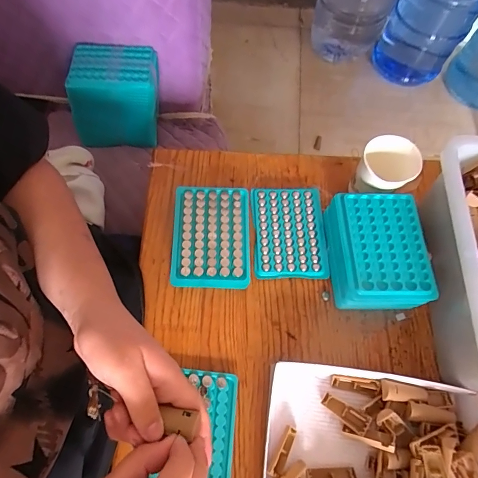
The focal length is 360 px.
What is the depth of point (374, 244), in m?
0.400
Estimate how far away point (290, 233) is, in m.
0.463
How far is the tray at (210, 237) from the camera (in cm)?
45.7
